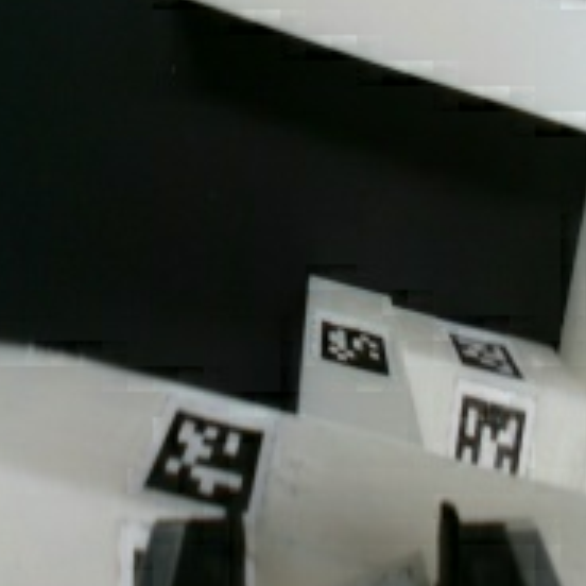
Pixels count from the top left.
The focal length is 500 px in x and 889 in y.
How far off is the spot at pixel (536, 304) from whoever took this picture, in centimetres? It's 17.6 cm away.
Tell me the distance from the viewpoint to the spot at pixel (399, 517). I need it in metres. 0.106 m from the camera.
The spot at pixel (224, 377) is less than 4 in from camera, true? no
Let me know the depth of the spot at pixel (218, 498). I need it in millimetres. Somewhere near 104 mm.
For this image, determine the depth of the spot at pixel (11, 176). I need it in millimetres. Depth: 177 mm.
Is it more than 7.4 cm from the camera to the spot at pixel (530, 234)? yes
